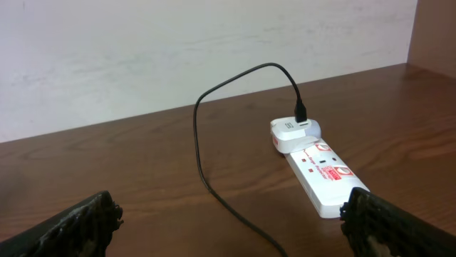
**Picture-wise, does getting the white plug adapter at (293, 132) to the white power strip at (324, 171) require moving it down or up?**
down

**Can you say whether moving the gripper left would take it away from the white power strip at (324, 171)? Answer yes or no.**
yes

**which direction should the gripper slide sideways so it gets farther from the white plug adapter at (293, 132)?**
left

